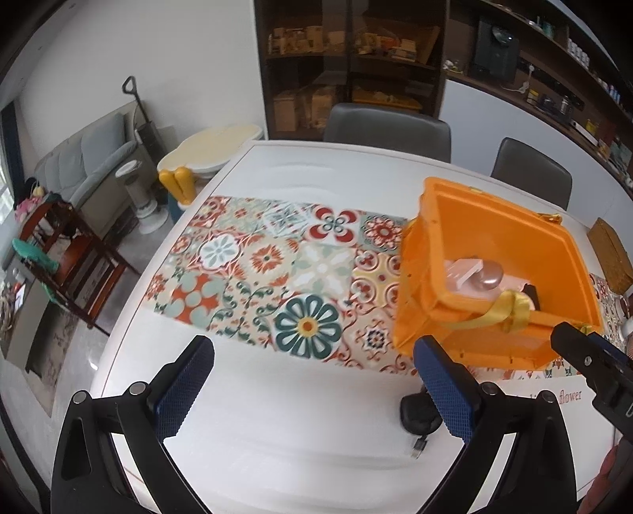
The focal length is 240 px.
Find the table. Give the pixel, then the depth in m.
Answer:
(245, 443), 0.226 m

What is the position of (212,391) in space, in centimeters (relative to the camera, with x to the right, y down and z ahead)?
(-12.9, 15.7, 26.4)

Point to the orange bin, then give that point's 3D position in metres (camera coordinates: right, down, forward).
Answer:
(439, 253), at (0.115, -0.014, 0.201)

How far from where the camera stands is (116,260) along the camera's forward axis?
3.109 feet

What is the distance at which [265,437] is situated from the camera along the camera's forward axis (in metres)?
0.232

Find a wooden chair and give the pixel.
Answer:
(75, 257)

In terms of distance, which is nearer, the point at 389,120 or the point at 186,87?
the point at 389,120

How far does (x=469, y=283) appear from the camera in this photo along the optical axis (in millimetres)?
330

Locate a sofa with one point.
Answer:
(87, 158)

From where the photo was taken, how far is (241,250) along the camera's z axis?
0.402 m

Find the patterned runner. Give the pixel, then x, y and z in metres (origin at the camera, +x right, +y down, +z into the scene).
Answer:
(257, 277), at (-0.086, 0.013, 0.368)

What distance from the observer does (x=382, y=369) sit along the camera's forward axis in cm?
27.9

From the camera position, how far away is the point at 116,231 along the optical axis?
1.469 meters

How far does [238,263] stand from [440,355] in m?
0.348

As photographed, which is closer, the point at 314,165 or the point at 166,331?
the point at 166,331

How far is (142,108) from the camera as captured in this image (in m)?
1.147

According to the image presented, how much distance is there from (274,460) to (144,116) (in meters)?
2.073

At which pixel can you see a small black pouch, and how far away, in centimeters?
(415, 411), 22.3 centimeters

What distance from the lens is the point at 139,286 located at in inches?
14.07

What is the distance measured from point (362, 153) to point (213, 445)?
706mm

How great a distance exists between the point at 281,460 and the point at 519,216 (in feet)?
1.472

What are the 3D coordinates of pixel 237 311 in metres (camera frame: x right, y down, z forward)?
(-0.109, 0.061, 0.334)

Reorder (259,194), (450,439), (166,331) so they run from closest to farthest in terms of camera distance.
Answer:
1. (450,439)
2. (166,331)
3. (259,194)
